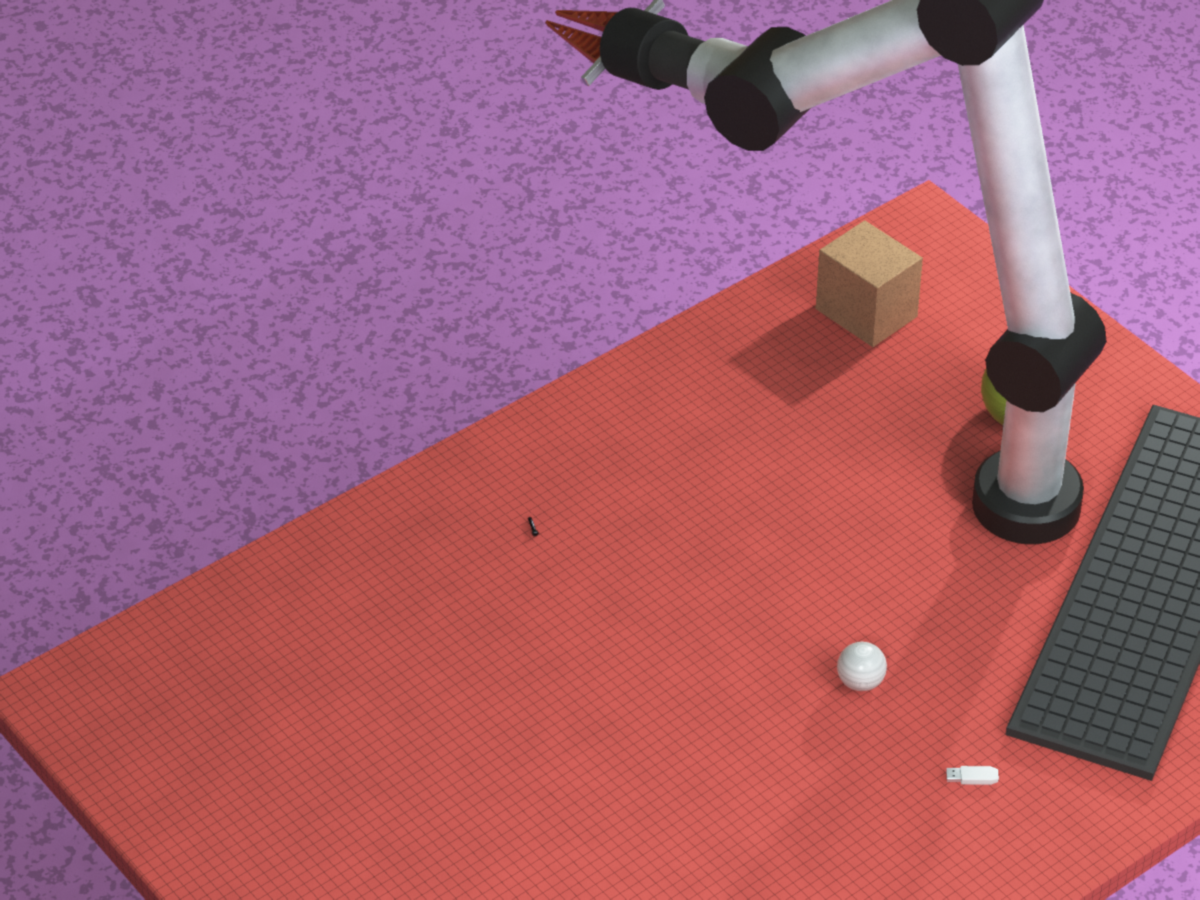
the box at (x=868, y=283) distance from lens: 3.20 meters
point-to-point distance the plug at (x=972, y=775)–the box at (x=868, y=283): 0.55 meters
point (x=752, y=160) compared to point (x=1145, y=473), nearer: point (x=1145, y=473)
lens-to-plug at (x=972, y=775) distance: 2.86 meters
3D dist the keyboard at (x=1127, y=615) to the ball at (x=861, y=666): 0.25 meters
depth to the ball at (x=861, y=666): 2.91 meters
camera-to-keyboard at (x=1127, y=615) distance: 2.98 meters
